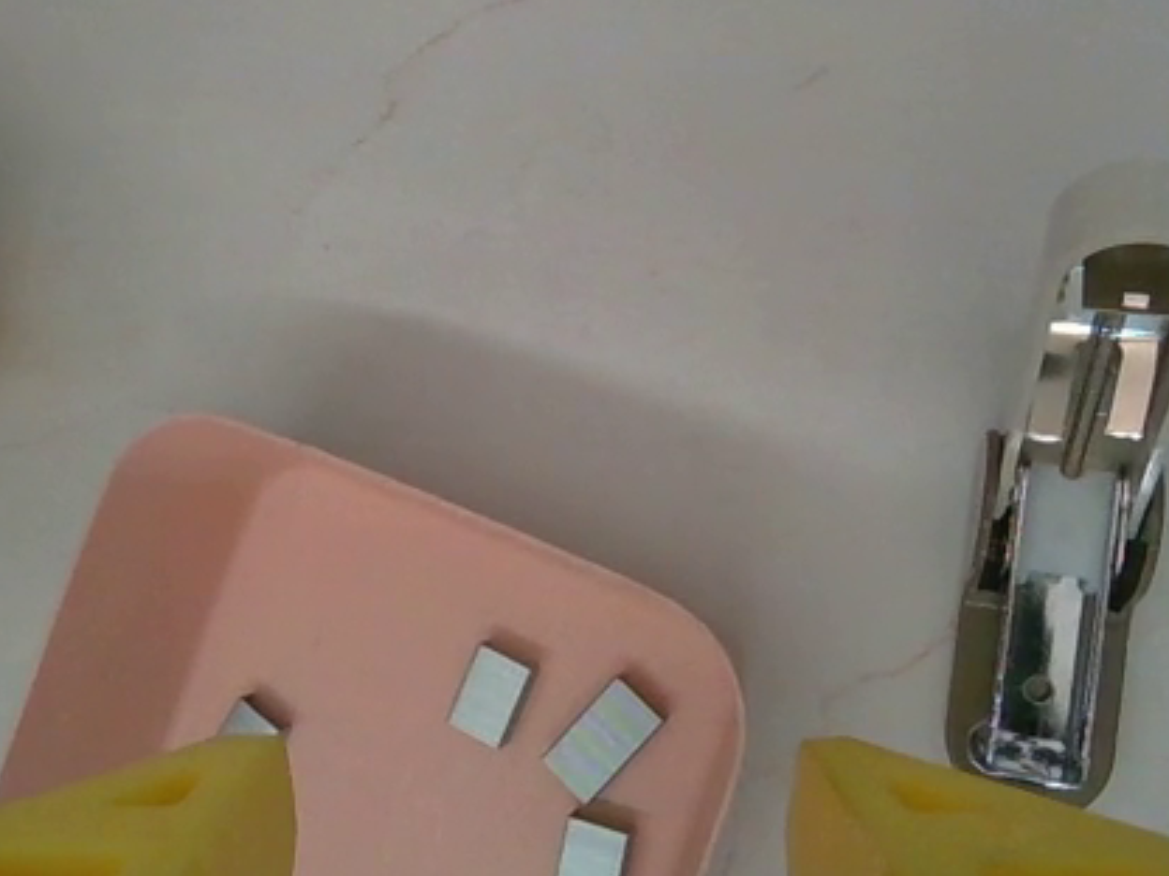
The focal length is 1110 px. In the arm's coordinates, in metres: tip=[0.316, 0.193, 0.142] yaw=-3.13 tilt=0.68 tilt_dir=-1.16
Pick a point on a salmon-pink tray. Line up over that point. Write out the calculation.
Salmon-pink tray: at (254, 562)
Going straight down, the gripper lands at: (733, 661)
Gap right in the picture ≈ -0.106 m
Gap up in the picture ≈ 0.018 m
Picture right, in the arm's axes = (cos(yaw), sin(yaw)) = (cos(-3.13), sin(-3.13)) = (-1.000, -0.012)
Picture up, in the arm's axes = (-sin(yaw), cos(yaw)) = (0.012, -1.000)
Move = gap right × picture right + gap up × picture up = -0.106 × (-1.000, -0.012) + 0.018 × (0.012, -1.000) = (0.106, -0.017) m
Goal = tip + move = (0.316, 0.193) + (0.106, -0.017) = (0.422, 0.176) m
Distance to move = √(0.106² + (-0.017)²) = 0.107 m
Lined up before moving (within 0.02 m)? 0.107 ≥ 0.02, so no
